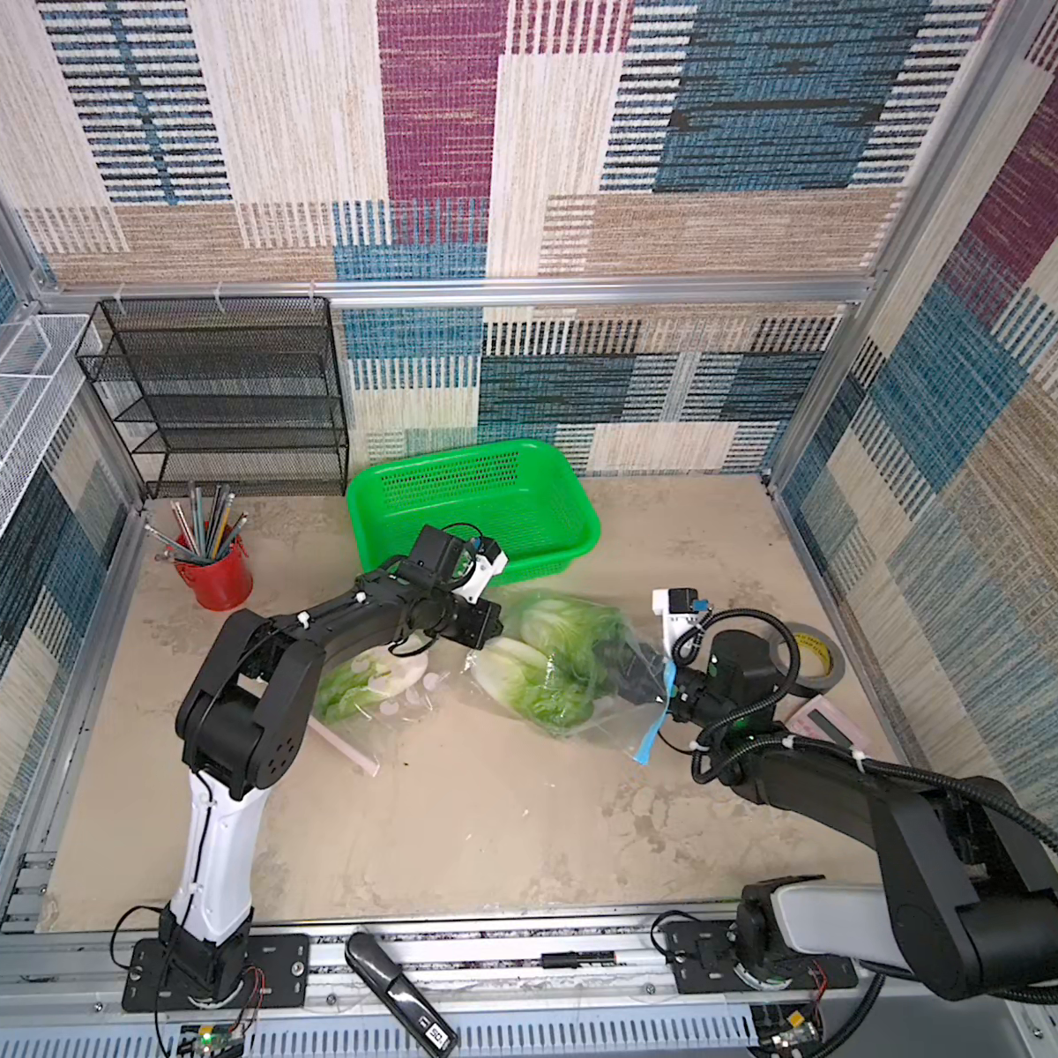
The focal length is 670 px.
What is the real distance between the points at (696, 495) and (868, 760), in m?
0.736
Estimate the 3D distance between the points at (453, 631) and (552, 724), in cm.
17.0
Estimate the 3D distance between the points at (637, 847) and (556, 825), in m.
0.101
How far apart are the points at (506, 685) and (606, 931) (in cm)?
30.9
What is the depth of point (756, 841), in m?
0.836
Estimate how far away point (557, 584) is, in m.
1.062
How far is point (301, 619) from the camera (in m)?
0.596
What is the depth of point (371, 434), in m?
1.182
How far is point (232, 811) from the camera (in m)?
0.566
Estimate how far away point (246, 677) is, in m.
0.597
